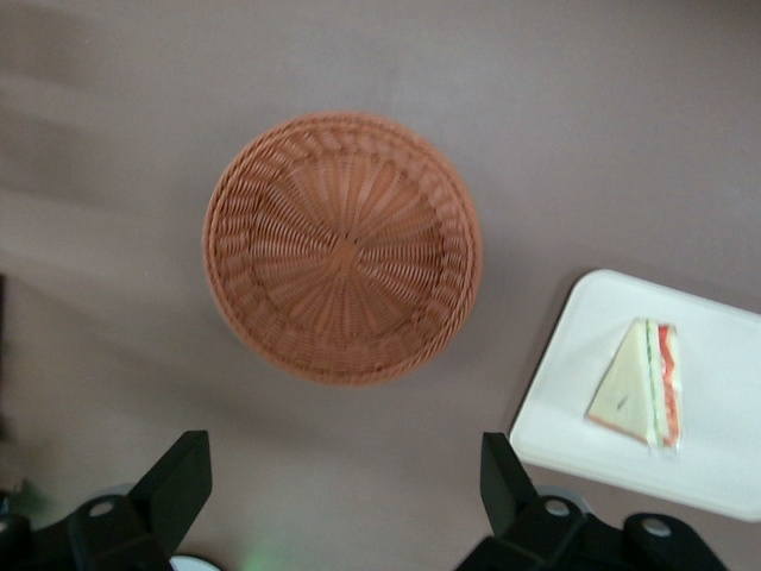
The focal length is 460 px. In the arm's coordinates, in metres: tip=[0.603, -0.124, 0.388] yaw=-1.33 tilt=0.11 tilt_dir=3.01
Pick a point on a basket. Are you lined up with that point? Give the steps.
Basket: pixel (341, 232)
Where the gripper would land: (384, 249)
Error right in the image ≈ -0.048 m
Error up in the image ≈ 0.019 m
Image right, in the arm's axes = (cos(yaw), sin(yaw)) = (cos(-1.33), sin(-1.33)) = (0.238, -0.971)
Image up, in the arm's axes = (-sin(yaw), cos(yaw)) = (0.971, 0.238)
Move = error right × image right + error up × image up = -0.048 × (0.238, -0.971) + 0.019 × (0.971, 0.238) = (0.007, 0.051) m
Goal = tip + move = (0.603, -0.124) + (0.007, 0.051) = (0.610, -0.073) m
Length of the move = √(0.007² + 0.051²) = 0.051 m
Lined up (within 0.02 m)? 0.051 ≥ 0.02, so no
